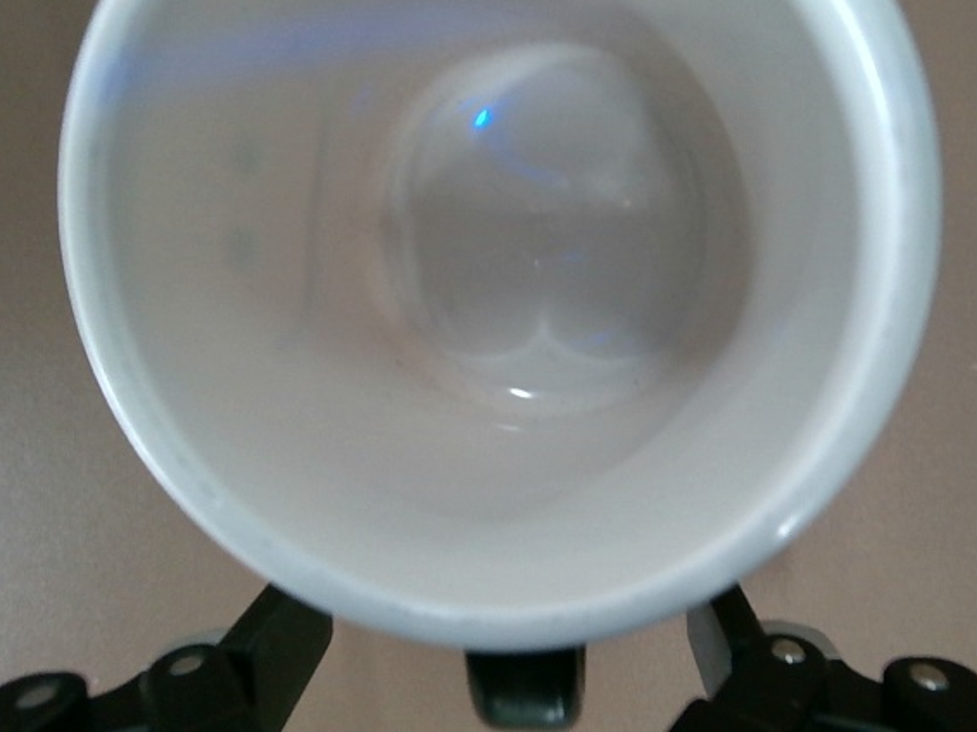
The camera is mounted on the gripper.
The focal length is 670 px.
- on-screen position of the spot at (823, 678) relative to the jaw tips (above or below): Below.
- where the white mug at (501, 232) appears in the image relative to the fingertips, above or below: Above.
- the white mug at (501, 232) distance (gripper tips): 8.1 cm.
